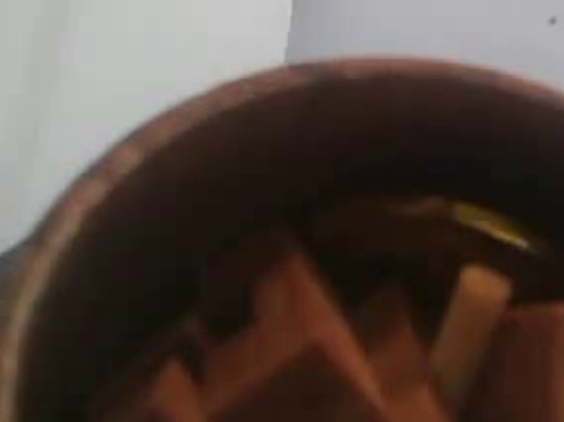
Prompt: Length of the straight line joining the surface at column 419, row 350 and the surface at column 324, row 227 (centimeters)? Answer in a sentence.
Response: The distance of the surface at column 419, row 350 from the surface at column 324, row 227 is about 2.5 cm.

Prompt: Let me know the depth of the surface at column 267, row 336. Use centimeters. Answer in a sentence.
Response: Measured from the camera, the surface at column 267, row 336 is 9.0 cm away.

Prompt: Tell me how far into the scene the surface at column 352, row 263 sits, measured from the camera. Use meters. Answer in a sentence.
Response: In camera coordinates, the surface at column 352, row 263 has a depth of 0.110 m.

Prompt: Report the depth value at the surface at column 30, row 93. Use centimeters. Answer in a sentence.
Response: In camera coordinates, the surface at column 30, row 93 has a depth of 36.6 cm.

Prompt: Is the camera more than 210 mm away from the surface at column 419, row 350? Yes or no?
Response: no

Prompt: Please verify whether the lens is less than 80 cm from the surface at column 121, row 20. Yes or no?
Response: yes

